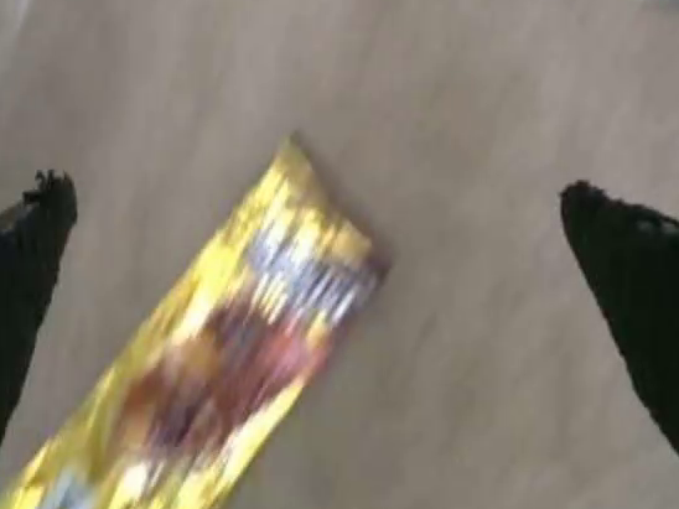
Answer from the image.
Of the spot at 346,13 and the gold-brown snack wrapper at 186,390, which lies nearer to the camera?
=> The gold-brown snack wrapper at 186,390.
Of the spot at 47,483 and the spot at 57,58, which lies nearer to the camera?
=> The spot at 47,483.
Of the spot at 538,256 and the spot at 262,483, which lies nearer to the camera?
=> The spot at 262,483.
Of the spot at 61,502 and the spot at 461,208, which lies nearer to the camera?
=> The spot at 61,502.
Estimate the true distance between the spot at 61,502 and the gold-brown snack wrapper at 186,390. Measure in mm.
=> Around 65 mm.
How far is the spot at 57,58 away from the spot at 262,483, in mm?
=> Around 211 mm.
